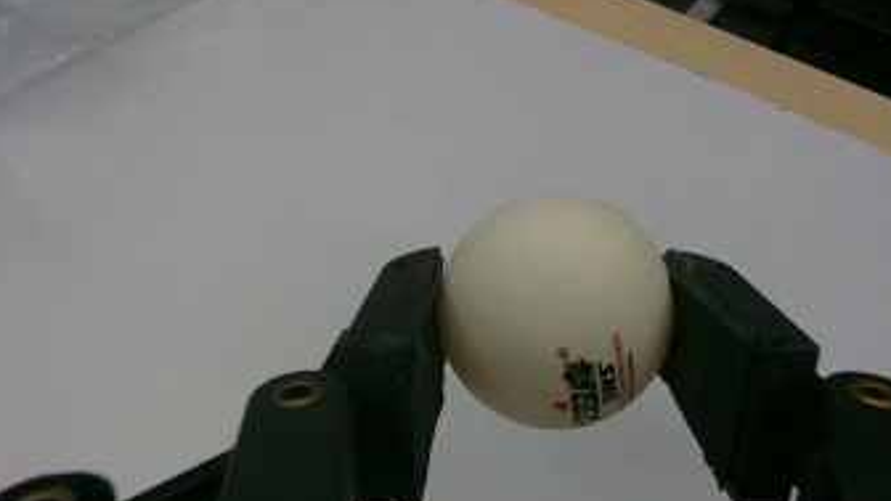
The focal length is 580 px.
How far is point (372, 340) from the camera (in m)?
0.070
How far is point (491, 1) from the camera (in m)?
0.365
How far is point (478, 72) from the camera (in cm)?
32.3
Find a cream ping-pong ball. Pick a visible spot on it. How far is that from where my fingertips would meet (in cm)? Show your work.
Where the fingertips would meet: at (551, 295), depth ≈ 11.2 cm
Cream ping-pong ball: at (555, 314), depth ≈ 7.6 cm
Ahead = object depth − fingertip depth = 7.6 − 11.2 = -3.6 cm
Right of the fingertips ≈ -0.2 cm
Down from the fingertips ≈ 0.0 cm
Total distance = √(ahead² + right² + down²) = √((-3.6)² + (-0.2)² + 0.0²) = 3.6 cm
